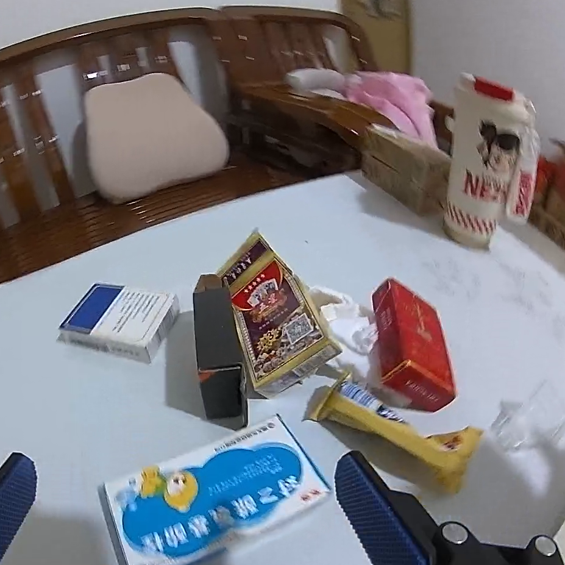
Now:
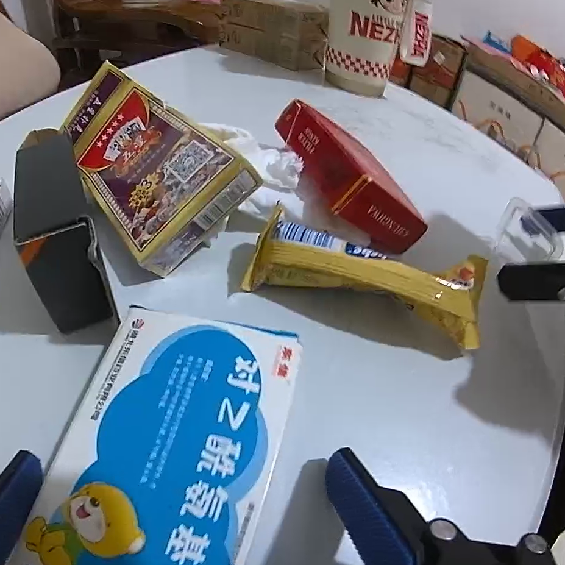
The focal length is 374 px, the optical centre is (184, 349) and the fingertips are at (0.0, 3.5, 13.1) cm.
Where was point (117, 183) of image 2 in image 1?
[253, 326]
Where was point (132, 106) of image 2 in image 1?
[271, 270]
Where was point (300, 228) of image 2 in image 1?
[355, 389]
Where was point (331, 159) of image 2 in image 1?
[393, 340]
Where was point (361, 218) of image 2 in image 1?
[401, 387]
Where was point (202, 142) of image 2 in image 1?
[309, 316]
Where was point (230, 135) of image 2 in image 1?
[337, 301]
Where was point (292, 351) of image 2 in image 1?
[317, 492]
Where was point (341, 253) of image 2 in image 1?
[373, 413]
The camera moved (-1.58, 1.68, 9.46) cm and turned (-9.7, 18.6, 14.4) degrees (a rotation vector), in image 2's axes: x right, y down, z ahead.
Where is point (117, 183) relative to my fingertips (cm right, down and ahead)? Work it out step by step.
In image 1: (253, 326)
Lens distortion: too large to triangulate
Depth: about 16.2 cm
Right of the camera: about -3.2 cm
Down from the camera: about -7.9 cm
Offset = (right, down, depth) - fingertips = (-3.2, -7.9, 16.2) - (0.0, 3.5, 13.1) = (-3.2, -11.4, 3.1) cm
Between the fingers? no
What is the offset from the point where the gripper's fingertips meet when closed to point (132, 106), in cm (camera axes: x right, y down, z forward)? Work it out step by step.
In image 1: (271, 270)
Lens distortion: too large to triangulate
Depth: about 15.6 cm
Right of the camera: about -2.6 cm
Down from the camera: about -12.1 cm
Offset = (right, down, depth) - fingertips = (-2.6, -12.1, 15.6) - (0.0, 3.5, 13.1) = (-2.6, -15.6, 2.5) cm
Between the fingers? no
